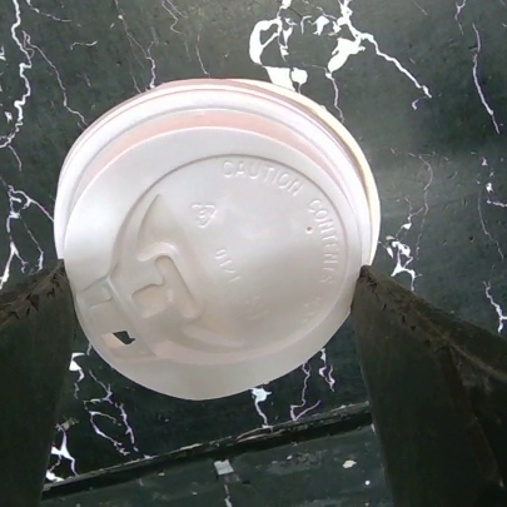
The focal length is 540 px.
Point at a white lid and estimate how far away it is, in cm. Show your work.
Location: (212, 250)
Opposite edges: (130, 377), (283, 142)
Apparent span = sqrt((283 - 130)^2 + (377 - 142)^2) = 280 px
True span ≈ 7.5 cm
Depth = focal length * true span / apparent span = 540 * 7.5 / 280 = 14.5 cm
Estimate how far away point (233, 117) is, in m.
0.128
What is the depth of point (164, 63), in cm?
26.0
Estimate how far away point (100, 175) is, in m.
0.126
